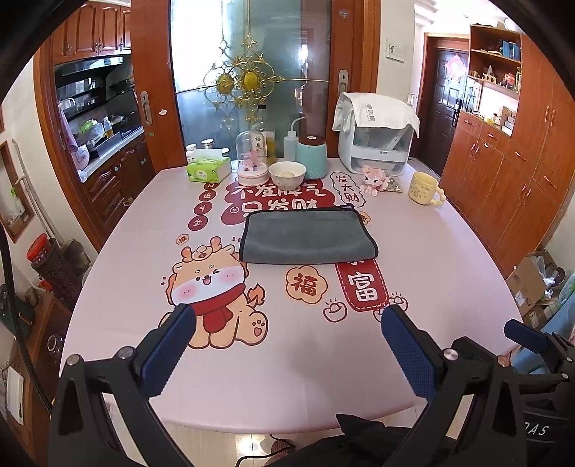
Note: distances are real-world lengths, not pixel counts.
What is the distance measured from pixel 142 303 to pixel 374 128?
0.794 m

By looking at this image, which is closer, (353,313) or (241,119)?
(353,313)

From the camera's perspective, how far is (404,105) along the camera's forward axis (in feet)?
1.904

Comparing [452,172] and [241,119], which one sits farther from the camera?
[452,172]

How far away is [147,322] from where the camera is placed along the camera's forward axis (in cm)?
34.8

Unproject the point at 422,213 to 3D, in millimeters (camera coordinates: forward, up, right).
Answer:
(598, 94, 431)

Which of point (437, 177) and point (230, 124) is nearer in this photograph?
point (230, 124)

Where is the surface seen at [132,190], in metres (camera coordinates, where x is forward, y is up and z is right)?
(1.536, 0.454, -1.322)

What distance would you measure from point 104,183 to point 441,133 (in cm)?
388.1

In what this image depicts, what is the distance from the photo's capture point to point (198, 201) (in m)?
0.630

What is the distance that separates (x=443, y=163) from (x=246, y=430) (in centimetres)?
343.1

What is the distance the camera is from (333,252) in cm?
46.0

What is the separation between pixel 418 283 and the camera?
414 mm

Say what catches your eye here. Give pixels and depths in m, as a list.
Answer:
- teal canister [311,158]: 0.659 m
- tissue box [208,169]: 0.668 m
- pink toy [374,178]: 0.628 m
- white bowl [287,175]: 0.656 m
- towel [309,237]: 0.500 m
- yellow mug [425,188]: 0.583 m

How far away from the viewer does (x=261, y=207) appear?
602 millimetres

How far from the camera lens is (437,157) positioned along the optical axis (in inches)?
97.55

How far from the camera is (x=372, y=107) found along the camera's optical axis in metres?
0.580

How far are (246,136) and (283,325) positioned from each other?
0.532 metres
